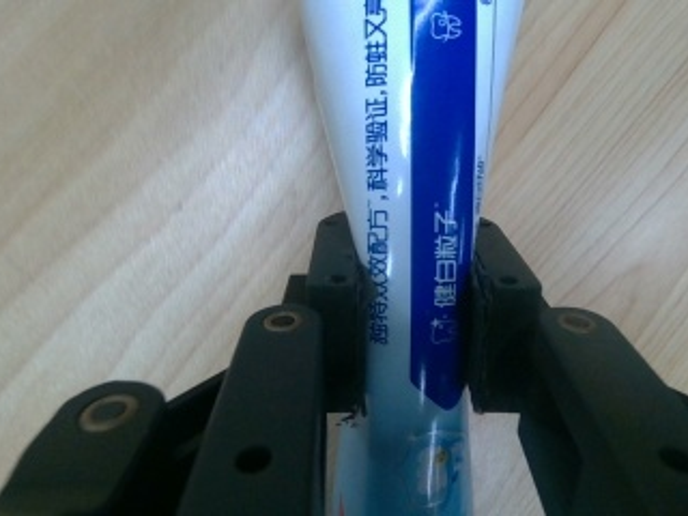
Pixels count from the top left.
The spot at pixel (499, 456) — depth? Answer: 13.8 cm
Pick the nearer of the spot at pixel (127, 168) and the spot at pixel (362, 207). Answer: the spot at pixel (362, 207)
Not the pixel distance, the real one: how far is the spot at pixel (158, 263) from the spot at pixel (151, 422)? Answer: 8.1 cm
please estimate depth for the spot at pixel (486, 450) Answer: 13.8 cm
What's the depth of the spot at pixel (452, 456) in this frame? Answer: 9.0 cm
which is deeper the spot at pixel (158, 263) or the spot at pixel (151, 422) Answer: the spot at pixel (158, 263)
